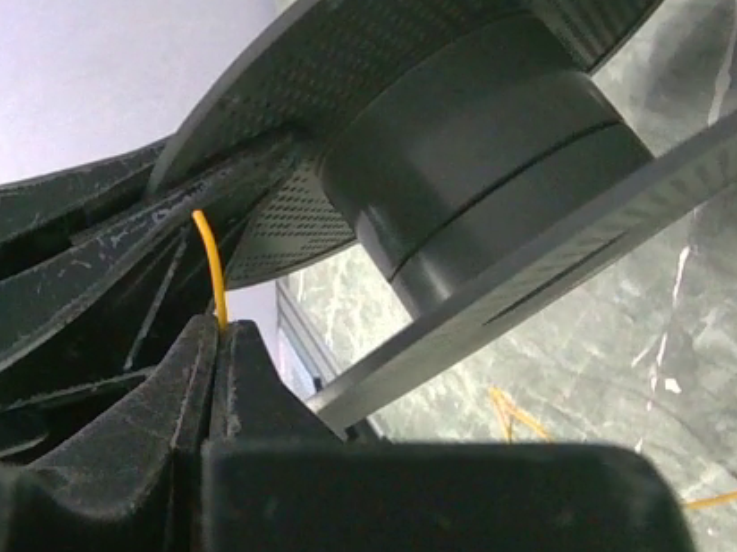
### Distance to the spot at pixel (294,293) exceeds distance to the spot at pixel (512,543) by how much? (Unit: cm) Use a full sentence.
Relative to the camera, the spot at pixel (294,293) is deeper than the spot at pixel (512,543) by 82.4 centimeters.

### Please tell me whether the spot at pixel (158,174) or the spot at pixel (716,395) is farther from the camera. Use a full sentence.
Between the spot at pixel (158,174) and the spot at pixel (716,395), the greater distance from the camera belongs to the spot at pixel (716,395).

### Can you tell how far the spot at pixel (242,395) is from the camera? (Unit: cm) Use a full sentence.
The picture puts the spot at pixel (242,395) at a depth of 9.6 centimeters.

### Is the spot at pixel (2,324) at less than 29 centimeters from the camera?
Yes.

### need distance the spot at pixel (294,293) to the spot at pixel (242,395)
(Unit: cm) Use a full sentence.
The real-world distance between the spot at pixel (294,293) and the spot at pixel (242,395) is approximately 76.4 centimeters.

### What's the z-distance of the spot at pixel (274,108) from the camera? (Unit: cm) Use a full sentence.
The camera sees the spot at pixel (274,108) at a depth of 17.8 centimeters.

